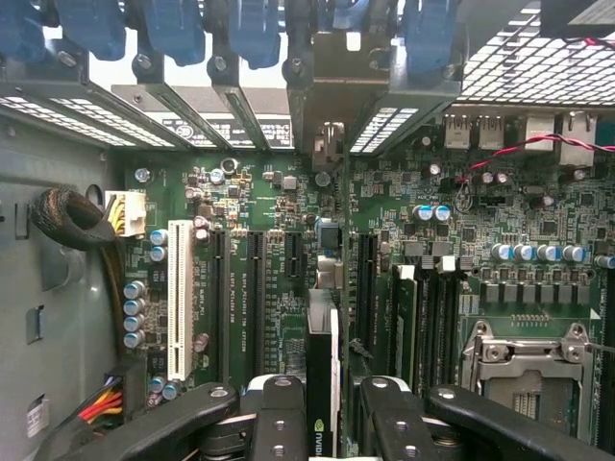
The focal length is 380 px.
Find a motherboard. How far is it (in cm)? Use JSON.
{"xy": [468, 283], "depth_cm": 21.4}
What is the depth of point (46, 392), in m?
0.161
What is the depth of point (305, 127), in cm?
15.1
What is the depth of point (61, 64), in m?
0.100
